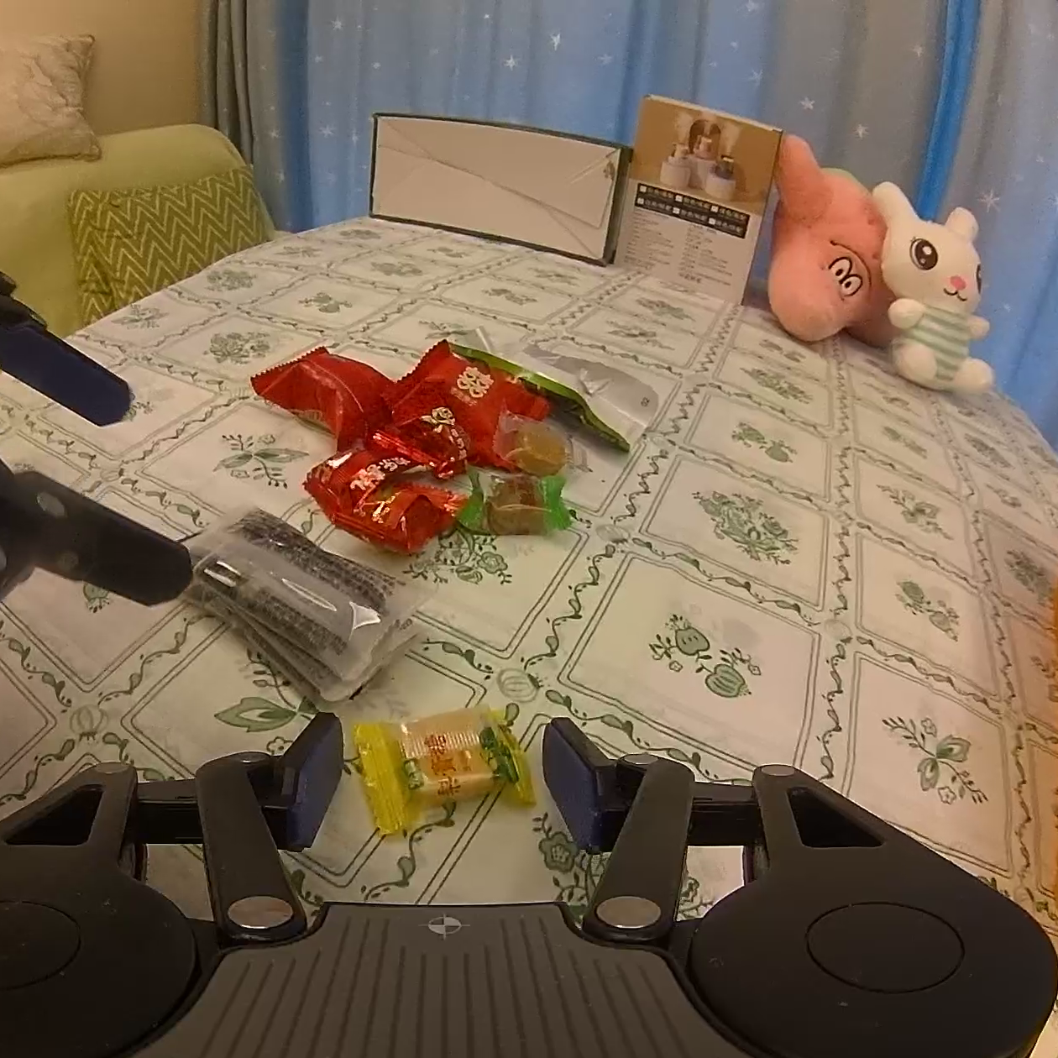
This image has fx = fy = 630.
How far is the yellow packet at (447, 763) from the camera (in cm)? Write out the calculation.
Physical size ≈ 4.2 cm
Opposite edges: (362, 781), (520, 748)
Apparent size = √((520 - 362)² + (781 - 748)²) = 161 px
Depth = focal length × physical size / apparent size = 630 × 4.2 / 161 = 16.4 cm
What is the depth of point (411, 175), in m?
0.560
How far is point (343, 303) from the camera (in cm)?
40.7
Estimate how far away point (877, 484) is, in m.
0.290
